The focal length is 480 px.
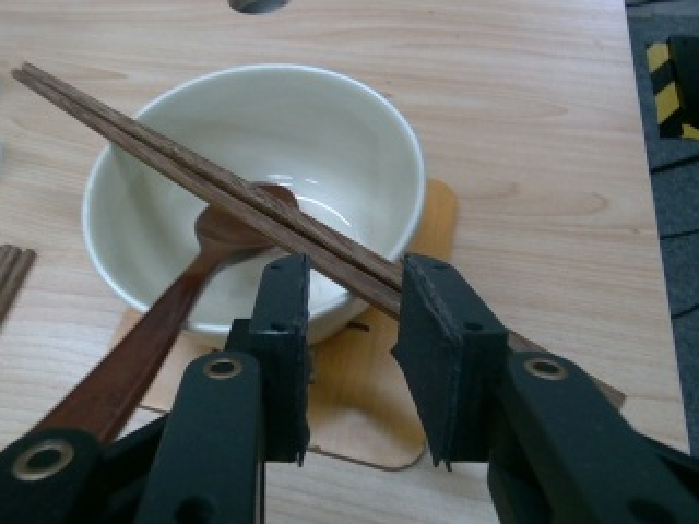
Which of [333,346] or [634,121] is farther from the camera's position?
[634,121]

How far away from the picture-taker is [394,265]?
131 millimetres

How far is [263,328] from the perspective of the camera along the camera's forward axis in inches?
2.97

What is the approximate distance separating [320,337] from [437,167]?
0.135 m

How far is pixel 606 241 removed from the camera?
23.0 cm

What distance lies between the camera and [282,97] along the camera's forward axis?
0.662 ft

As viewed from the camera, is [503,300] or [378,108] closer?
[378,108]

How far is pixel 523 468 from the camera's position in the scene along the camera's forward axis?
0.222 ft

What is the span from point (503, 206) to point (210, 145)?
144 mm

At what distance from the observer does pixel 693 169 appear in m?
1.029

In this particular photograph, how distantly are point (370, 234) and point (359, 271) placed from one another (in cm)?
7.5

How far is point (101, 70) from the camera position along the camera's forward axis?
0.309 metres

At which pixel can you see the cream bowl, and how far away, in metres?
(289, 140), 0.215 metres

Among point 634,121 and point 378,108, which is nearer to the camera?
point 378,108

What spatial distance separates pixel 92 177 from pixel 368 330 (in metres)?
0.124

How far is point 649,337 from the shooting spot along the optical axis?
205 mm

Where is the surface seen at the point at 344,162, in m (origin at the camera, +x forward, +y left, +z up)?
(0.210, 0.003, 0.044)

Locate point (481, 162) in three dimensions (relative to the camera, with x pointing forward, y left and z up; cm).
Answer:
(25.7, -6.9, 5.3)
